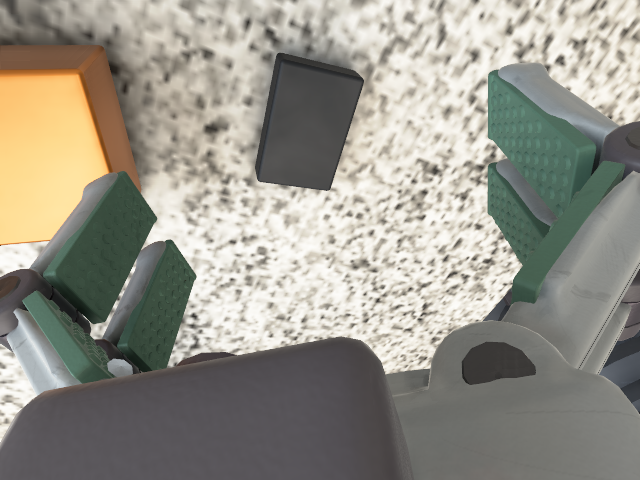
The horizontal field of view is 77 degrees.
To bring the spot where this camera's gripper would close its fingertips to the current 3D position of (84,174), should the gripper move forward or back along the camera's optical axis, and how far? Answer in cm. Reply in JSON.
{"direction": "forward", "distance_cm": 2.2}

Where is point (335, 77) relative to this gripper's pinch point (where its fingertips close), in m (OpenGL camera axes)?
(0.008, 0.057, -0.044)

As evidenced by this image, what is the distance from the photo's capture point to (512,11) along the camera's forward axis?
0.195 metres

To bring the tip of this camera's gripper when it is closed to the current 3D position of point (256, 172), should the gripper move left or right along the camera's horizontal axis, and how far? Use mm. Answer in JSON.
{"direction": "left", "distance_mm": 31}

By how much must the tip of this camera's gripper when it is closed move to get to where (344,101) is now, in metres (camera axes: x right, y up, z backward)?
(0.013, 0.048, -0.052)

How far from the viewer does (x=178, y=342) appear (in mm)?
282

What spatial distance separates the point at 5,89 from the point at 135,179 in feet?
0.218

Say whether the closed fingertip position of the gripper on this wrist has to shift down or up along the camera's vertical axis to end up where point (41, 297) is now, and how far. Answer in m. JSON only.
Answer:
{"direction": "down", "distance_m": 0.029}

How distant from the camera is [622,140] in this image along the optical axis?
73mm

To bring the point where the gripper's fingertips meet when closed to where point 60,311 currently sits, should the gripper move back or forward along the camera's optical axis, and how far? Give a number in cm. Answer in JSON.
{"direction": "back", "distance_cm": 4.1}

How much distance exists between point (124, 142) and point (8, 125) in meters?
0.046

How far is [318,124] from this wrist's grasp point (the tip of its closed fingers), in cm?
6.8

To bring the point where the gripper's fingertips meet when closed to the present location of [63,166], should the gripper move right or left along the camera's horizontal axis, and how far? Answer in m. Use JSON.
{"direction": "left", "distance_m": 0.097}

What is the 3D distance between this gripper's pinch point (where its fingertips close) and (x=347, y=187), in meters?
0.103

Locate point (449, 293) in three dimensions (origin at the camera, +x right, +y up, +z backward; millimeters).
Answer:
(102, -42, -315)

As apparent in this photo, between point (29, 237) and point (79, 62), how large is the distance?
0.251 ft

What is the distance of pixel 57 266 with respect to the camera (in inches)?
3.75

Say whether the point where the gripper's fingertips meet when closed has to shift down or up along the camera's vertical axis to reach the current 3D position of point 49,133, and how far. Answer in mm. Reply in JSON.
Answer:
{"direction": "up", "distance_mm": 22}

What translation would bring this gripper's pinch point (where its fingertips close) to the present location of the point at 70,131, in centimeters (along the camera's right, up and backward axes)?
(-9.0, 2.4, -1.2)

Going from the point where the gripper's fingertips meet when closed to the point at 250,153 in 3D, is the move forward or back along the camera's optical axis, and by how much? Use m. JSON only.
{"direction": "forward", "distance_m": 0.074}
